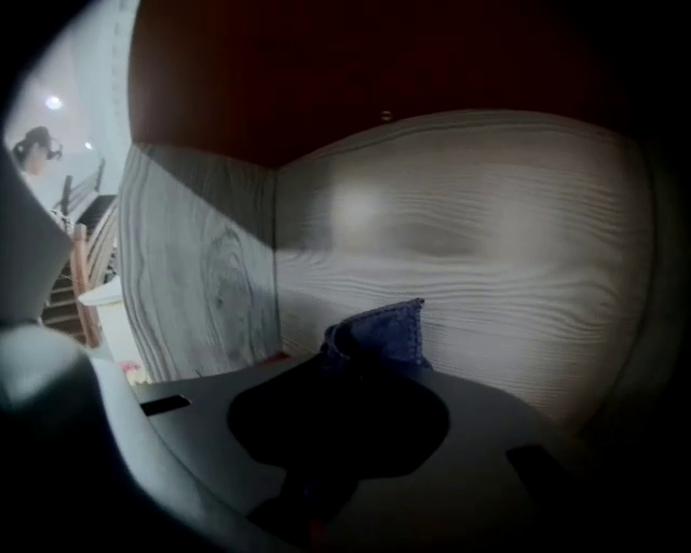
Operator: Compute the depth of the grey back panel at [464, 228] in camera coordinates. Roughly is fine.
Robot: 7cm
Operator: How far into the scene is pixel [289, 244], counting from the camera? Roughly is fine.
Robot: 15cm
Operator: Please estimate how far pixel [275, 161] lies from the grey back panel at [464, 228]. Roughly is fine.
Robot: 16cm
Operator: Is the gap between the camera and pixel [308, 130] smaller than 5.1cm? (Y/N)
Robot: N
